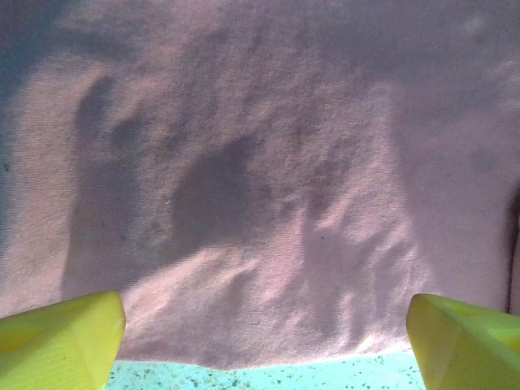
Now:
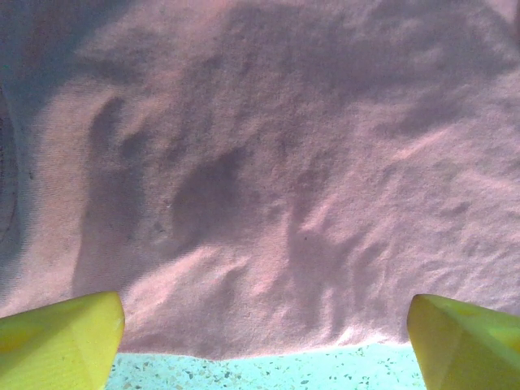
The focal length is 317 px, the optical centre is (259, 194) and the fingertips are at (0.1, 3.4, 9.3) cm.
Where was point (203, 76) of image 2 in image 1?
[207, 53]
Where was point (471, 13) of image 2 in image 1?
out of view
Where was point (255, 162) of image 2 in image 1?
[266, 152]
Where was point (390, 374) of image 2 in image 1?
[412, 384]
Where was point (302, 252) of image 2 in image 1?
[318, 252]
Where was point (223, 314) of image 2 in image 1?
[229, 321]
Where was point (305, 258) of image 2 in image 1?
[322, 260]
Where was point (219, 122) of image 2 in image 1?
[225, 106]
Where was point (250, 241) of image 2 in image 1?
[261, 241]
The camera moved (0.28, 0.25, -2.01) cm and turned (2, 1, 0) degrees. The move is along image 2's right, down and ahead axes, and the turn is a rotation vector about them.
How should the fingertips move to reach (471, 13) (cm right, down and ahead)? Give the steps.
In image 1: out of view, so can't triangulate
Estimated depth ≈ 17.6 cm
Right of the camera ≈ 11.9 cm
Down from the camera ≈ -10.2 cm
Offset = (right, down, depth) − fingertips = (11.9, -10.2, 17.6) − (0.1, 3.4, 9.3) = (11.8, -13.6, 8.3) cm
Would the fingertips close on that exact spot? no
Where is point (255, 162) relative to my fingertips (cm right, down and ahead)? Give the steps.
In image 1: (266, 152)
Lens distortion: small
Corrected for the turn = (266, 152) rotated by (-2, -1, 0) degrees = (260, 163)
Shift in x = 260 − 255 = 5 px, too small to triangulate
Estimated depth ≈ 16.4 cm
Right of the camera = (x − centre x) × depth / focal length = (255 − 259) × 16.4 / 317 = -0.2 cm
Down from the camera = (y − centre y) × depth / focal length = (162 − 194) × 16.4 / 317 = -1.7 cm
Offset = (right, down, depth) − fingertips = (-0.2, -1.7, 16.4) − (0.1, 3.4, 9.3) = (-0.3, -5.1, 7.1) cm
Would the fingertips close on that exact spot? no
